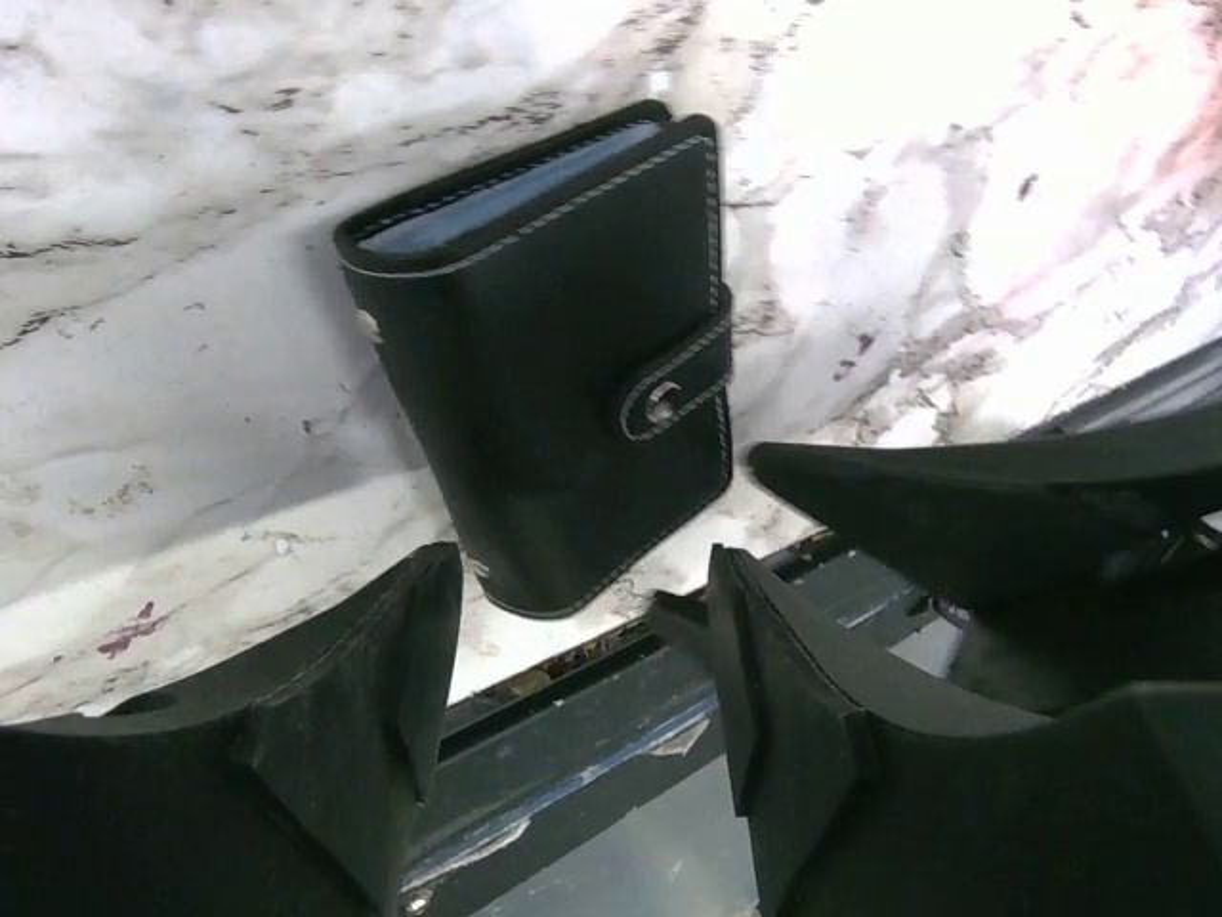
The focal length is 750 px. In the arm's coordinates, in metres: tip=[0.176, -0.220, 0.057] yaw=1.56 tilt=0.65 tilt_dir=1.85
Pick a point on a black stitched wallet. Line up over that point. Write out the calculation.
Black stitched wallet: at (541, 295)
Where the gripper would land: (545, 522)
Gap right in the image ≈ 0.003 m
Gap up in the image ≈ 0.050 m
Image right, in the arm's axes = (cos(yaw), sin(yaw)) = (cos(1.56), sin(1.56)) = (0.011, 1.000)
Image up, in the arm's axes = (-sin(yaw), cos(yaw)) = (-1.000, 0.011)
Move = gap right × image right + gap up × image up = 0.003 × (0.011, 1.000) + 0.050 × (-1.000, 0.011) = (-0.050, 0.004) m
New position = tip + move = (0.176, -0.220) + (-0.050, 0.004) = (0.126, -0.216) m
Length of the move = √((-0.050)² + 0.004²) = 0.050 m
Lined up before moving (within 0.02 m)? 0.050 ≥ 0.02, so no
